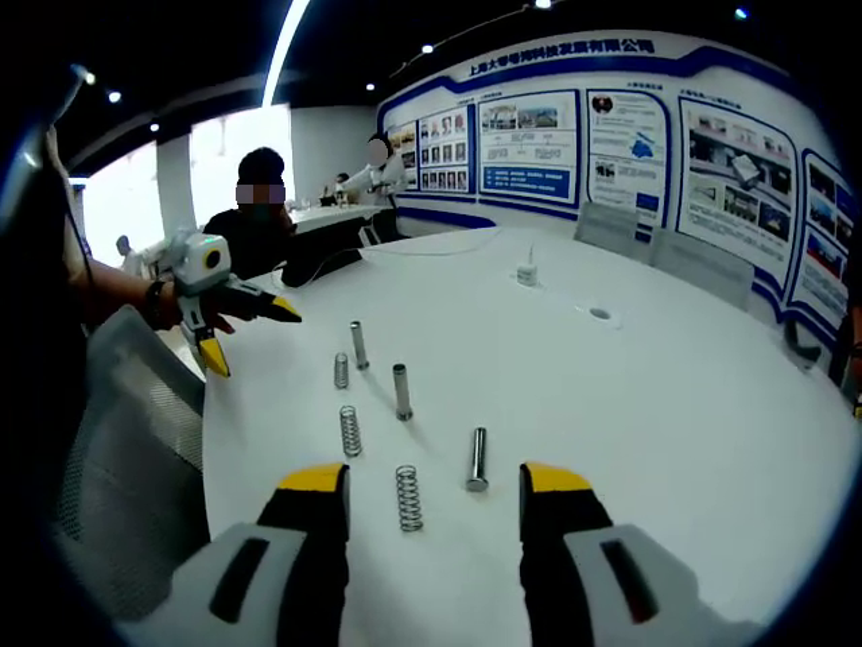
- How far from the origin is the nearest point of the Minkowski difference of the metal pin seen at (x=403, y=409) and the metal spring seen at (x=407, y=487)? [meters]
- 0.054 m
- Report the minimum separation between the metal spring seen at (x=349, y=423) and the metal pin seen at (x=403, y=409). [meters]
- 0.037 m
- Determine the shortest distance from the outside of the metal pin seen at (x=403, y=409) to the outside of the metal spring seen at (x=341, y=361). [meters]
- 0.075 m
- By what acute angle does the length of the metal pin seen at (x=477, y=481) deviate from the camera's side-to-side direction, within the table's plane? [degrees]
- 83°
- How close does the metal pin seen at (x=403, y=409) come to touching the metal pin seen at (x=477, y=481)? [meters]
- 0.061 m
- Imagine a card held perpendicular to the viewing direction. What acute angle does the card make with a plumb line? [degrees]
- 29°
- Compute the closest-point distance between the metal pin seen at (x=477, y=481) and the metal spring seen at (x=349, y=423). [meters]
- 0.094 m
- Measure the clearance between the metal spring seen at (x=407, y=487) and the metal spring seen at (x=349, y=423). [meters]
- 0.038 m
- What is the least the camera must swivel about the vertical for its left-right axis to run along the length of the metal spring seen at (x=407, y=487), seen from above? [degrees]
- 81°
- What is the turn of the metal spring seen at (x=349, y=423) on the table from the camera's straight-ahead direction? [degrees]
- 14°
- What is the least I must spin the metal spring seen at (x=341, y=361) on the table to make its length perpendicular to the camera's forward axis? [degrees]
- 76°
